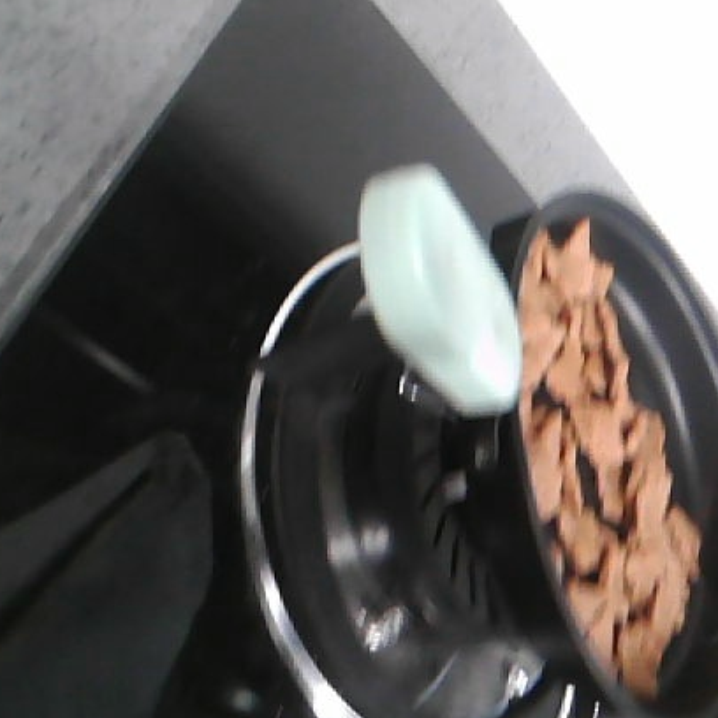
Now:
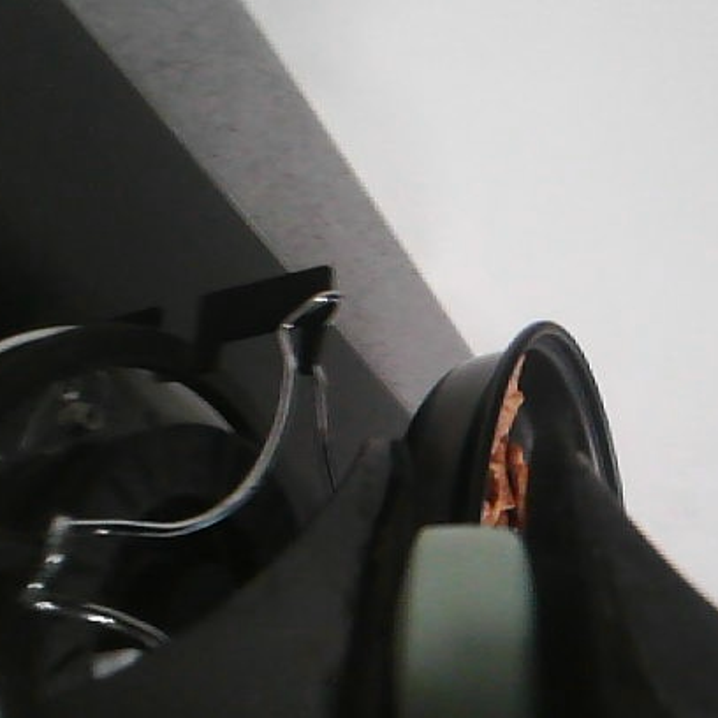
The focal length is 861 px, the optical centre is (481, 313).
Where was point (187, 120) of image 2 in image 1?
[478, 102]
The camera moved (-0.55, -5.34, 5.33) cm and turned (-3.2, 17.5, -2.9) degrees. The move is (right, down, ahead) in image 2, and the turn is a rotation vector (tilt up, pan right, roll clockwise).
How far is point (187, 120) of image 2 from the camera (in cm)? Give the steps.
Same point in image 1: (478, 102)
Lens distortion: small
With the camera's turn undone = (478, 102) rotated by (3.2, -17.5, 2.9) degrees = (217, 32)
Disparity in y = 32 - 120 = -88 px
Pixels from centre = 32 - 313 = -281 px
Depth = (focal length * move down - pixels from centre * move ahead) / disparity = (861 * (-5.34) - (-281) * 5.33) / (-88) = (-4597.74 - (-1497.73)) / (-88) = -3100.01 / (-88) = 35.2 cm
